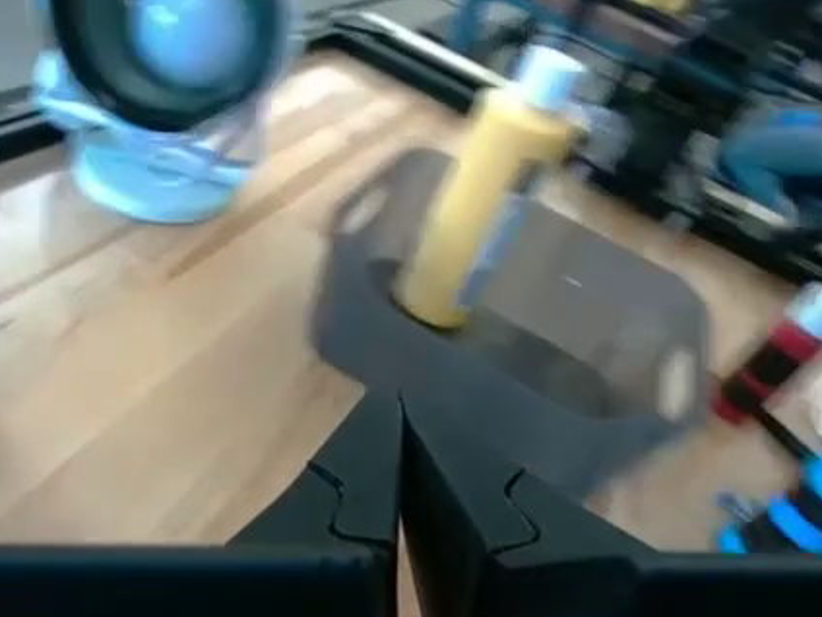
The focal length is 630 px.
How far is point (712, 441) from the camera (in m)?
0.406
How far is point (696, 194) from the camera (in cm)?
63.7
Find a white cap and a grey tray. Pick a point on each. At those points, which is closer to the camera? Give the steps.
White cap: at (551, 70), depth ≈ 30.3 cm
Grey tray: at (569, 377), depth ≈ 40.8 cm
Comparison: 30.3 < 40.8
Answer: white cap
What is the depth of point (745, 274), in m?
0.607
